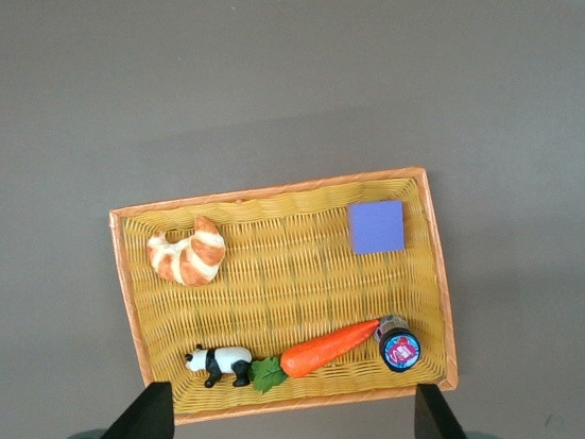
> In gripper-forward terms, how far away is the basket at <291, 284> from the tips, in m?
0.402 m
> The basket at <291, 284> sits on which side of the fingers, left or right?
left
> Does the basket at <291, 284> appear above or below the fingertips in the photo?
above
